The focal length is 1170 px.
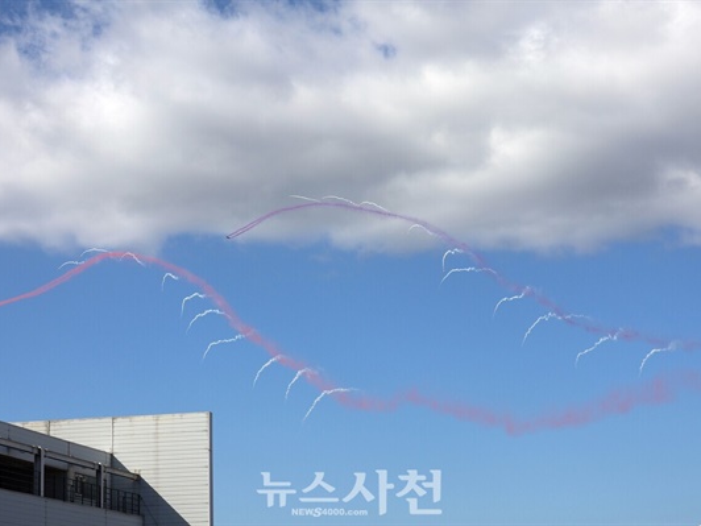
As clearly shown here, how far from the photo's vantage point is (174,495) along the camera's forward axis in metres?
77.0

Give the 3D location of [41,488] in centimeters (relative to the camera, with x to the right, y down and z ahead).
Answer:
(-1709, 1246, 6435)

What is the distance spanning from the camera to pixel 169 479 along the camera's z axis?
77330mm

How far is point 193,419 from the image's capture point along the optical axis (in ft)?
257

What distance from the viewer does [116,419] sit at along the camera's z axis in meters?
78.5

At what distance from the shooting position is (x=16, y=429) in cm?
6739

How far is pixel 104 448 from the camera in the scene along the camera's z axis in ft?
256

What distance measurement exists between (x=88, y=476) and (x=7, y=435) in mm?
8859

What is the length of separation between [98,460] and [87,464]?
3.84 m

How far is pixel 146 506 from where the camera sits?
77005 millimetres

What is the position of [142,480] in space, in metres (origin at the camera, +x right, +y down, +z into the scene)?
(-13.83, 14.48, 77.56)

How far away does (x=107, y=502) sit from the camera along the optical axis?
7530 cm

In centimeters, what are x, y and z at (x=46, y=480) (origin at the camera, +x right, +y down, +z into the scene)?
(-1898, 1358, 7270)

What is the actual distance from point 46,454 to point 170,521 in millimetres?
11795

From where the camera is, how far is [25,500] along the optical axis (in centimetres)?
6184

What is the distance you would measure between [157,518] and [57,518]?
41.9 feet

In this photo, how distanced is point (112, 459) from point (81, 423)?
328 centimetres
